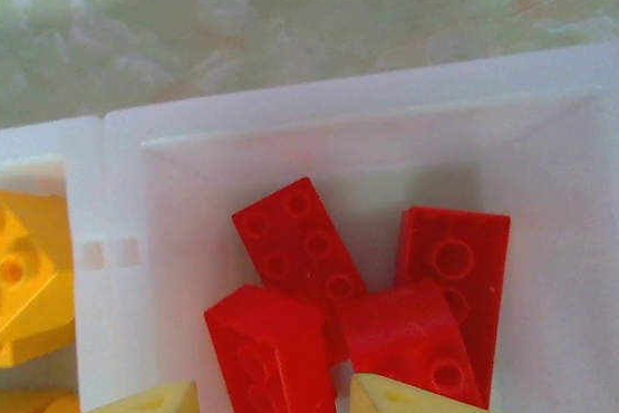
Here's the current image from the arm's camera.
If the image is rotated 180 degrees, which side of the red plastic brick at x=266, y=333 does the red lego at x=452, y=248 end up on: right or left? left
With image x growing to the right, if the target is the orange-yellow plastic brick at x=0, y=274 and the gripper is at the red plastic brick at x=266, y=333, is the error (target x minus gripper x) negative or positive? negative
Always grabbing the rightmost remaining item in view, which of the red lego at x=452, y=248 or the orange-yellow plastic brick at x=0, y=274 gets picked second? the orange-yellow plastic brick
